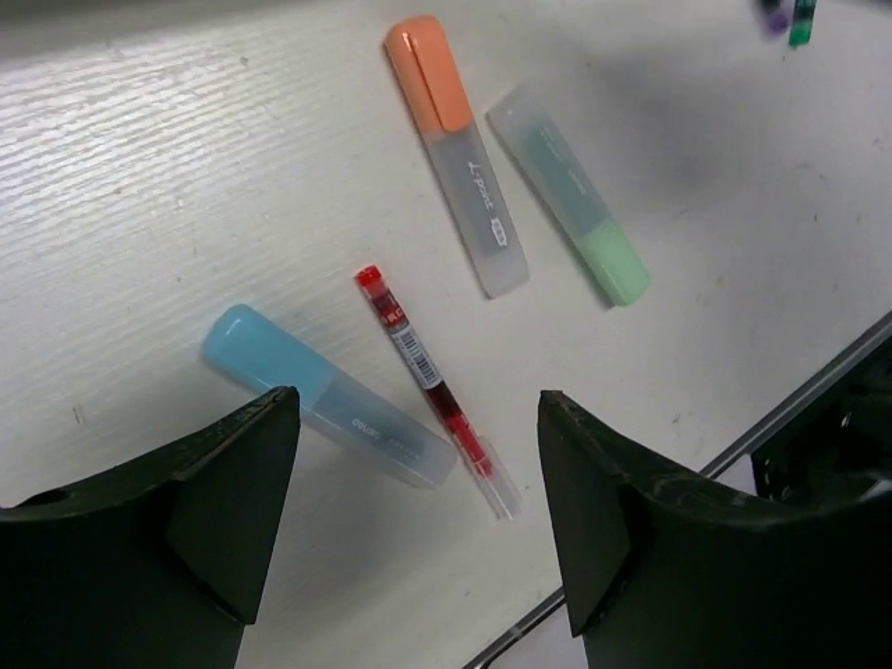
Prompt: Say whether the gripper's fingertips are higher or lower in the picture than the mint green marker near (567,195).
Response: Lower.

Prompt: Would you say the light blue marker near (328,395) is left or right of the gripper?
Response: Left.

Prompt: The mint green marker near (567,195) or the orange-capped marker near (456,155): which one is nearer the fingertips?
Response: The orange-capped marker.

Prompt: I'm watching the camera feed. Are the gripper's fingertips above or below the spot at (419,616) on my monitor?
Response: Above.

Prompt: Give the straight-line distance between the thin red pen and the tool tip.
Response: ~4in.

